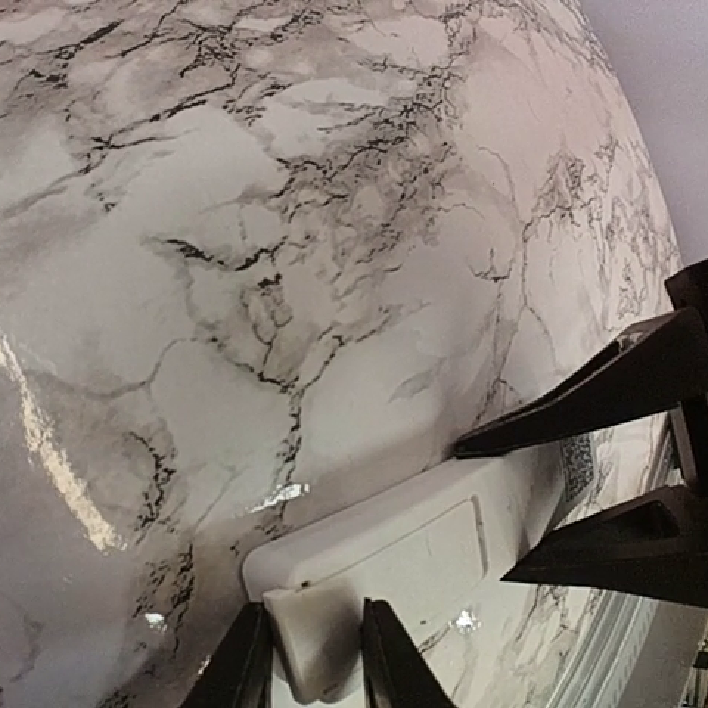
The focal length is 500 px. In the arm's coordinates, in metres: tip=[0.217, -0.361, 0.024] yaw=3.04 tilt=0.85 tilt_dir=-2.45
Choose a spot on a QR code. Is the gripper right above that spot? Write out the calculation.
QR code: at (575, 487)
Going straight down, the gripper lands at: (317, 623)
Gap right in the picture ≈ 0.115 m
Gap up in the picture ≈ 0.016 m
Picture right, in the arm's axes = (cos(yaw), sin(yaw)) = (cos(3.04), sin(3.04)) = (-0.995, 0.101)
Picture up, in the arm's axes = (-sin(yaw), cos(yaw)) = (-0.101, -0.995)
Move = gap right × picture right + gap up × picture up = 0.115 × (-0.995, 0.101) + 0.016 × (-0.101, -0.995) = (-0.116, -0.004) m
New position = tip + move = (0.217, -0.361) + (-0.116, -0.004) = (0.101, -0.365) m
Distance to move = √((-0.116)² + (-0.004)²) = 0.116 m
Lined up (within 0.02 m)? 0.116 ≥ 0.02, so no
